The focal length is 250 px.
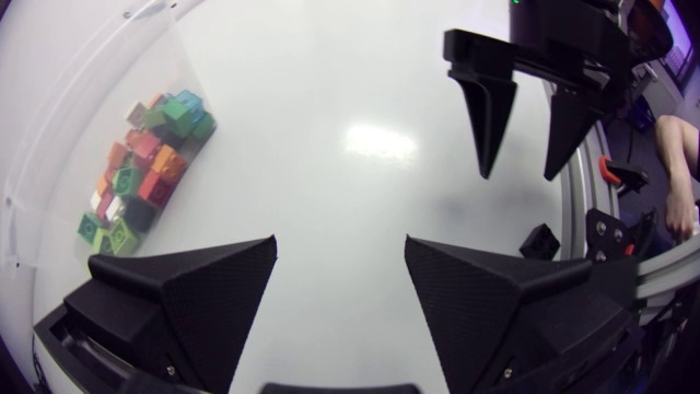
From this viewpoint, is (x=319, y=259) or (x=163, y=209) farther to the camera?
(x=163, y=209)

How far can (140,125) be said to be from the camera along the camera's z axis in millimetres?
169

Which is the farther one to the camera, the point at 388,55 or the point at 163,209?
the point at 388,55

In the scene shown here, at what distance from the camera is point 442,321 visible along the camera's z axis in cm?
6.6

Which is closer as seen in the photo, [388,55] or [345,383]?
[345,383]

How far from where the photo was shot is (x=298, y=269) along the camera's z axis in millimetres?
196

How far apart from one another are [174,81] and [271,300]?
0.733 ft

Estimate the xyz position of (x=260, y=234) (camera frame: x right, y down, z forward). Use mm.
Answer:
(-71, 51, 212)

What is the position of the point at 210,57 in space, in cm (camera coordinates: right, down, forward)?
(-22.7, -21.3, 35.6)

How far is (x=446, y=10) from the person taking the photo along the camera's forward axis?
14.41 inches

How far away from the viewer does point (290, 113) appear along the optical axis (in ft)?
0.892

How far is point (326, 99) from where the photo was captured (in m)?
0.276

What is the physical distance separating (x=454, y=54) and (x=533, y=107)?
231 mm

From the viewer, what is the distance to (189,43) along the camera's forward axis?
40.3 cm

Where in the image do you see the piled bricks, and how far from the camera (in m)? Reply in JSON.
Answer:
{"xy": [138, 174], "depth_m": 0.184}

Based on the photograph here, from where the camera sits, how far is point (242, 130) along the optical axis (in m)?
0.268

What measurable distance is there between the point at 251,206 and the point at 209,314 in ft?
0.588

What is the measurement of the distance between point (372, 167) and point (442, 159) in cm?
7.1
